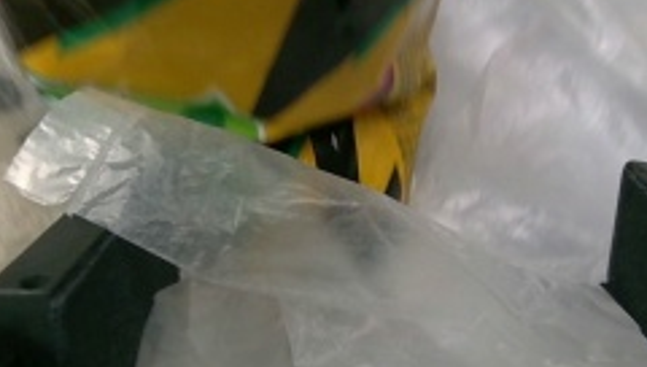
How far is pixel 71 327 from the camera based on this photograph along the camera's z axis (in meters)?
0.066

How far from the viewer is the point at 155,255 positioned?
0.291 feet

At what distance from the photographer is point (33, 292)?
63mm

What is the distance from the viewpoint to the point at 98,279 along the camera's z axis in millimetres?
72

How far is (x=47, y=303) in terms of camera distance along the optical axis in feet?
0.208

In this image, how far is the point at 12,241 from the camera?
0.148 meters

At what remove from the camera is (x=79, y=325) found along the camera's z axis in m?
0.068
